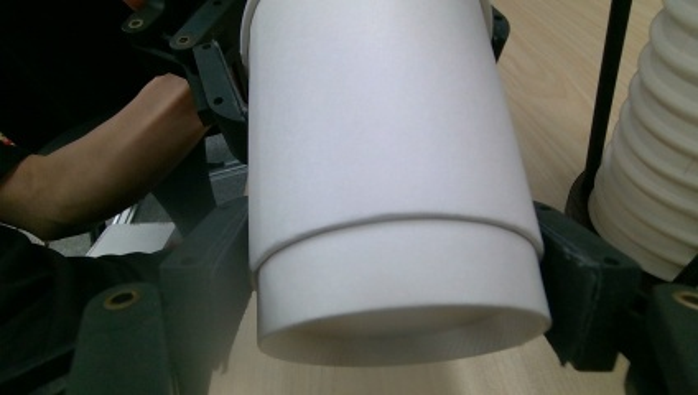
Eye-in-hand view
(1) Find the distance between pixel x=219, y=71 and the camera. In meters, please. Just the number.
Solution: 0.105
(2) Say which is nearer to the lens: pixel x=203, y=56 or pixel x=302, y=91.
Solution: pixel x=302, y=91
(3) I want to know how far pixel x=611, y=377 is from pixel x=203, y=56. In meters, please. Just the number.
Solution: 0.189
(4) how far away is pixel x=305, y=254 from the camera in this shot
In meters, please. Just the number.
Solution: 0.055
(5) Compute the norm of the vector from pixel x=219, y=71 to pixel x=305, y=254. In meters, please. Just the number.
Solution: 0.075
